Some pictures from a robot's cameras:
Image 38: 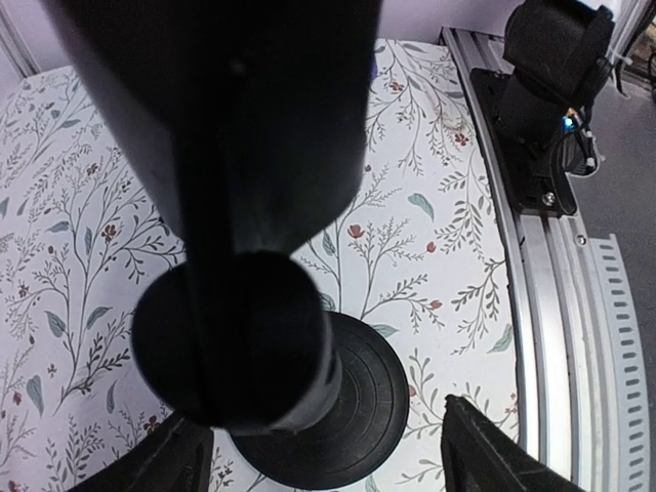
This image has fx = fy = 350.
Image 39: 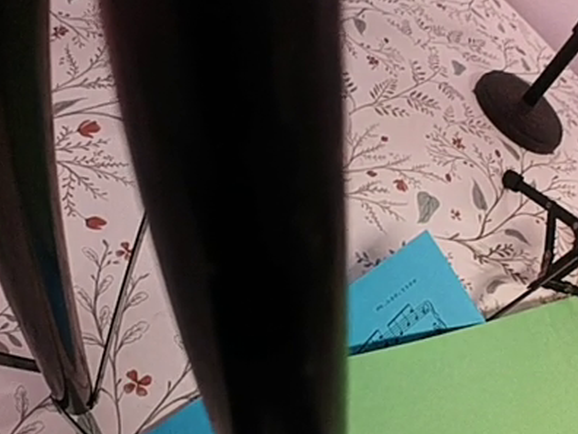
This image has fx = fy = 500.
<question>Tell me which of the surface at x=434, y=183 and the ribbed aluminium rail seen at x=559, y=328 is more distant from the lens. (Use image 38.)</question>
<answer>the surface at x=434, y=183</answer>
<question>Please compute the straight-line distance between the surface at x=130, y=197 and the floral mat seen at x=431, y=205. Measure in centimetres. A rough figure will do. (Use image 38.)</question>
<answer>roughly 26 centimeters</answer>
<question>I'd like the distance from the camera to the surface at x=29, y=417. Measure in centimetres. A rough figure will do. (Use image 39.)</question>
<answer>roughly 20 centimeters</answer>
